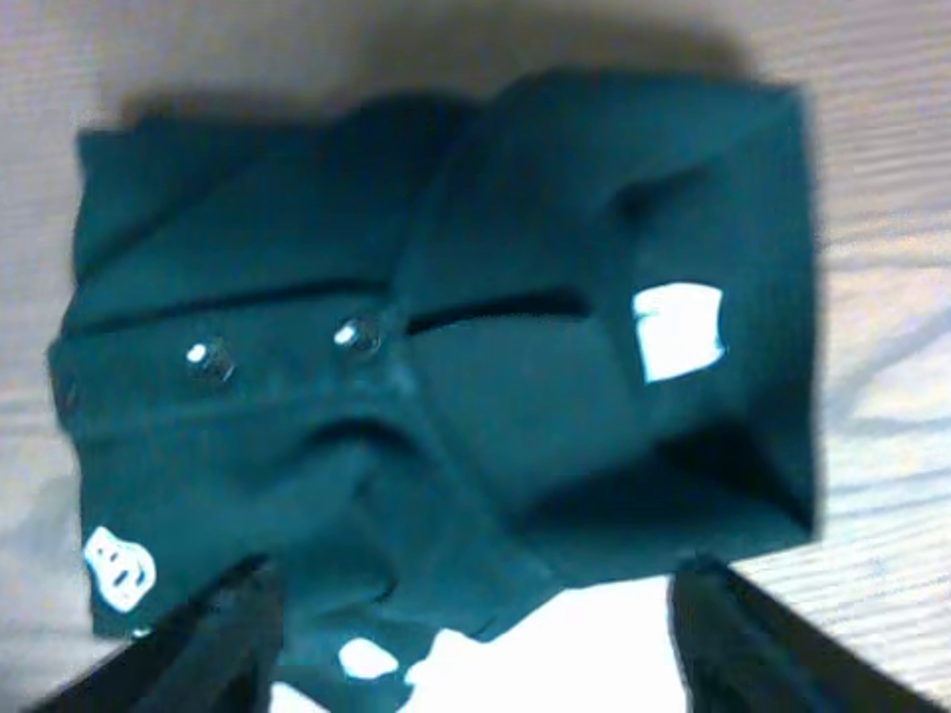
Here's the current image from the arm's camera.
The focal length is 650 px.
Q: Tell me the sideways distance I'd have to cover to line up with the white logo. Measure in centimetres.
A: left by 10.6
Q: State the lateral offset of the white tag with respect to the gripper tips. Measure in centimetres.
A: right by 6.7
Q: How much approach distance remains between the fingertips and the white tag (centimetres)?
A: 12.9
